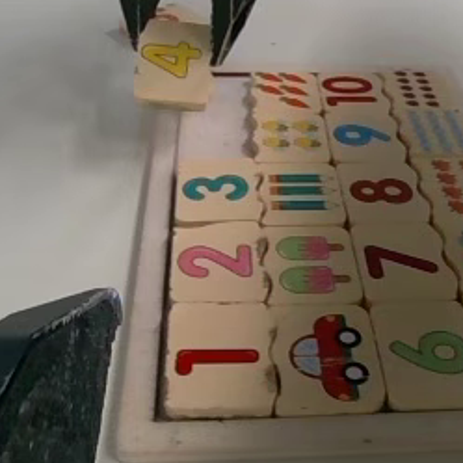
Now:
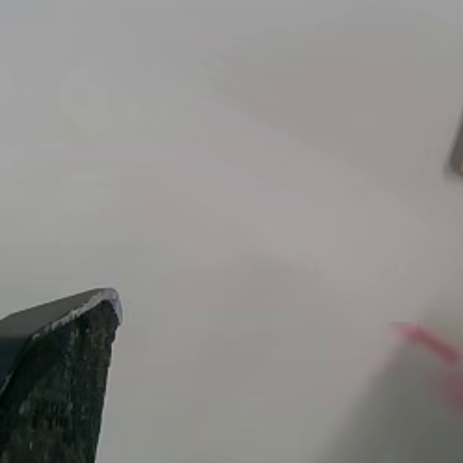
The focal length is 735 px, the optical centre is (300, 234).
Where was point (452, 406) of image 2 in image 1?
out of view
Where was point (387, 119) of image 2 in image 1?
hidden
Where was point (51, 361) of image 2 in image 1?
on the gripper
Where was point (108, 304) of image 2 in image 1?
on the gripper
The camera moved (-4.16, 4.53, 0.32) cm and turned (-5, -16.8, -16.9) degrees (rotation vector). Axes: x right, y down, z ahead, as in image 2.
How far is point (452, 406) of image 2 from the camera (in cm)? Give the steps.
In image 1: out of view, so can't triangulate
Depth by eye ≈ 12.8 cm
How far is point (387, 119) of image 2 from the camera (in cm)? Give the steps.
In image 1: hidden, so can't triangulate
Depth by eye ≈ 18.5 cm
